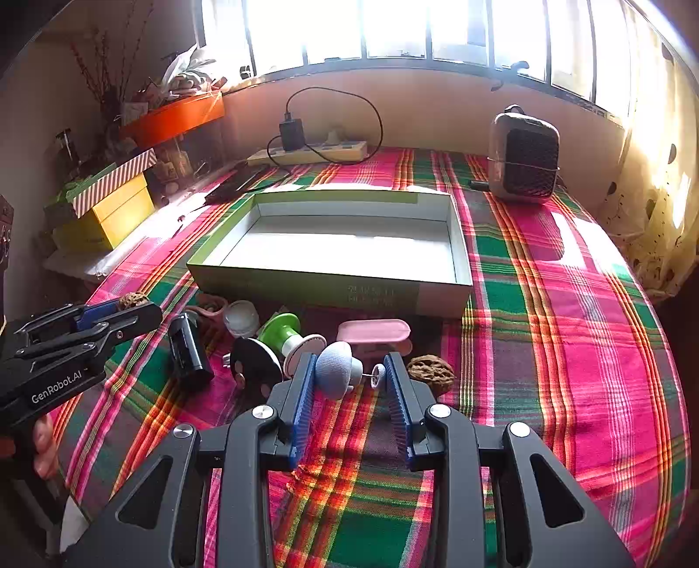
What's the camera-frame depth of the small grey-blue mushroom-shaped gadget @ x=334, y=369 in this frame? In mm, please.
About 103 millimeters.
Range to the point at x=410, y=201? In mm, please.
About 285 millimeters.
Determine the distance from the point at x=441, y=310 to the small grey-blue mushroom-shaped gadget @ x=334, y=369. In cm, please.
About 11.6 centimeters.
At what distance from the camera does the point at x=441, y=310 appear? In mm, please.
About 190 millimeters.
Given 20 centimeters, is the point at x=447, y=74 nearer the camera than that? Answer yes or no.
No.
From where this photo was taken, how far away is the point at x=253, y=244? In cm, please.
About 28.8 centimeters.
